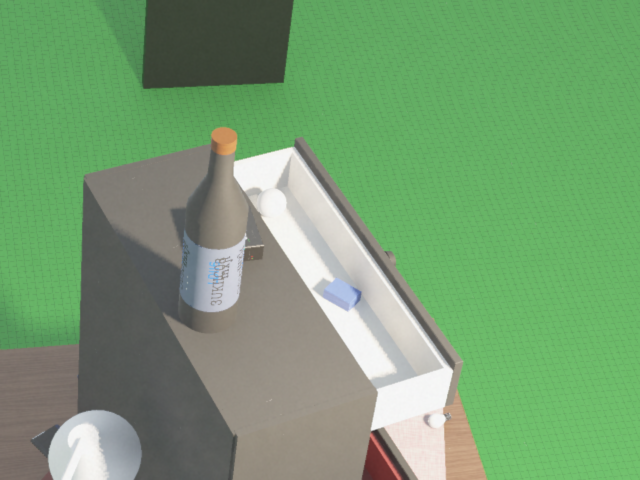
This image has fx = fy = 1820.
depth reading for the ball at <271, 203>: 260 cm
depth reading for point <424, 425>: 292 cm
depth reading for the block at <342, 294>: 251 cm
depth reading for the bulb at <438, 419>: 291 cm
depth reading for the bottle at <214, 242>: 221 cm
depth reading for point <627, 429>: 403 cm
